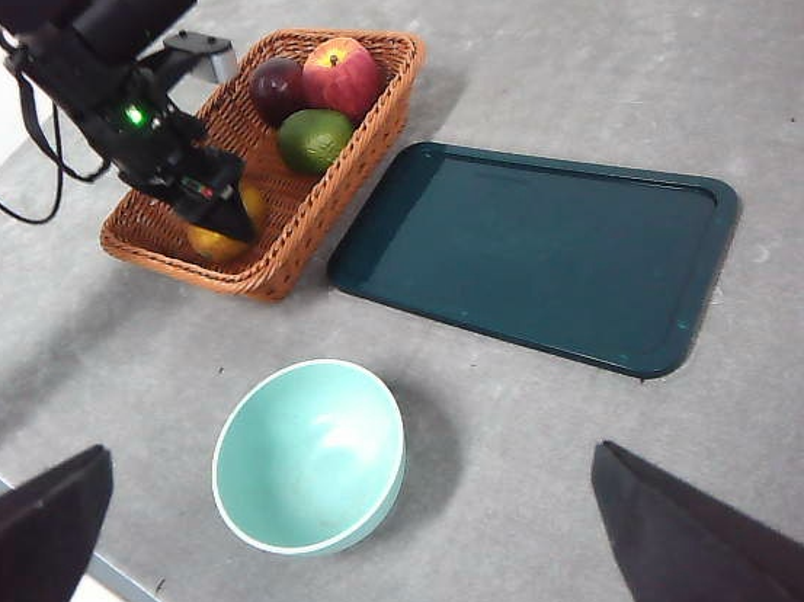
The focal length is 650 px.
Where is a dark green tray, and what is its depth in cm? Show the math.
Pixel: (537, 255)
Edges: (373, 193), (712, 289)
Span in pixels = √((712 − 373)² + (289 − 193)²) = 352 px
True span ≈ 26.7 cm
Depth = focal length × true span ÷ span in pixels = 650 × 26.7 ÷ 352 = 49.3 cm
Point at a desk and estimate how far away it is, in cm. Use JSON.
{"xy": [777, 90], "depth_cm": 49.0}
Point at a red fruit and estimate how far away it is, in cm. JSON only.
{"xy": [340, 77], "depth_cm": 55.4}
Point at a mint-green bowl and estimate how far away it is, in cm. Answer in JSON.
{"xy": [308, 458], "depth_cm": 43.2}
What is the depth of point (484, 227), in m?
0.501
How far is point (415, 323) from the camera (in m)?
0.478
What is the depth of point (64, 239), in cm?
67.7
